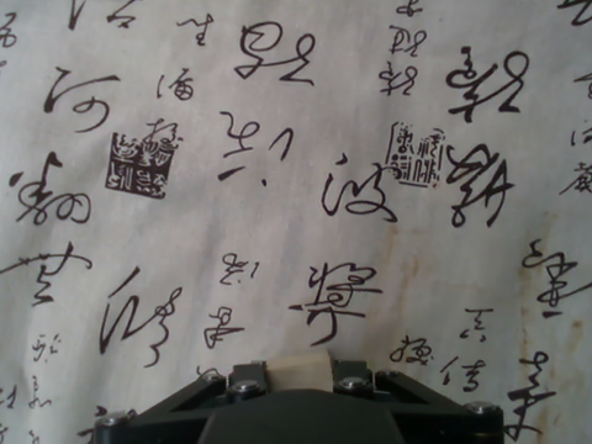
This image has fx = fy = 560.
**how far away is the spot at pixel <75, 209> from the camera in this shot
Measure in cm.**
Around 28.3 centimetres.

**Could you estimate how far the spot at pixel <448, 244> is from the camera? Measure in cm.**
27.7 centimetres.

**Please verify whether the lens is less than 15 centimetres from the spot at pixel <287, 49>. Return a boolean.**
false

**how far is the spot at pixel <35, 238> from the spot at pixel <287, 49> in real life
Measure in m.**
Looks like 0.158 metres.

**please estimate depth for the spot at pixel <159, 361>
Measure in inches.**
Looks like 11.0 inches.

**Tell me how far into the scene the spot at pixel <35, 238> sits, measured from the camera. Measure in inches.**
11.1 inches or so.

